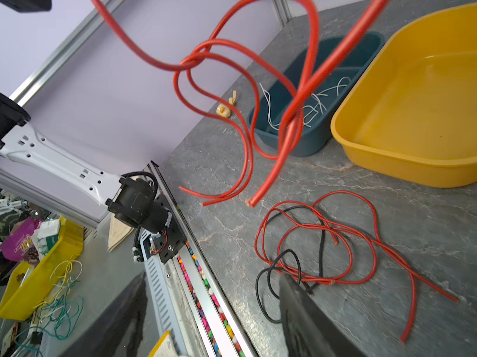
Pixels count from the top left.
[INFO] the yellow bin at column 412, row 125 separation from fingertips: 363 millimeters.
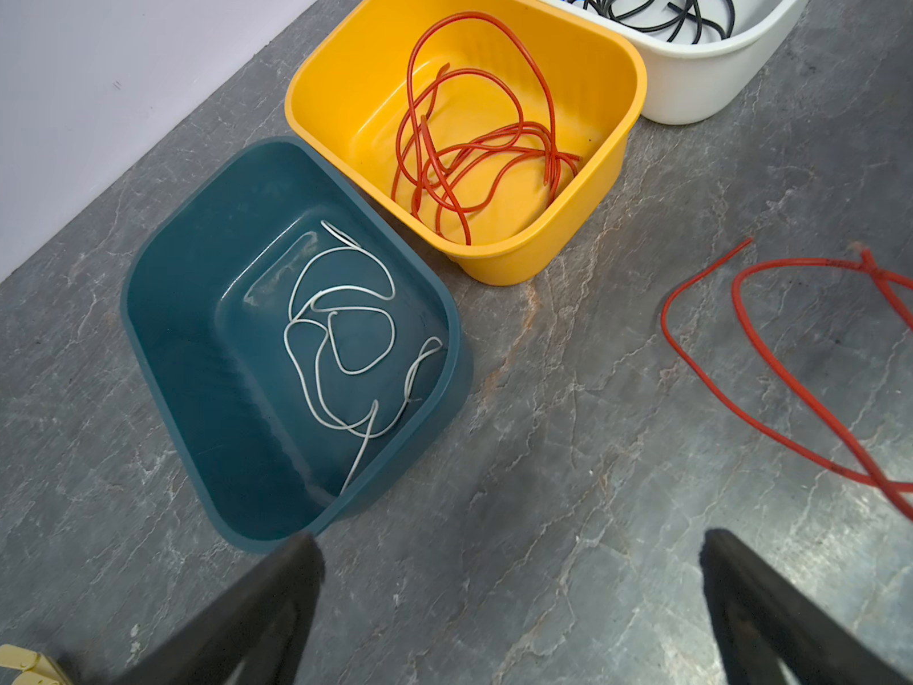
[INFO] the teal bin at column 212, row 277 separation from fingertips: 329 millimeters.
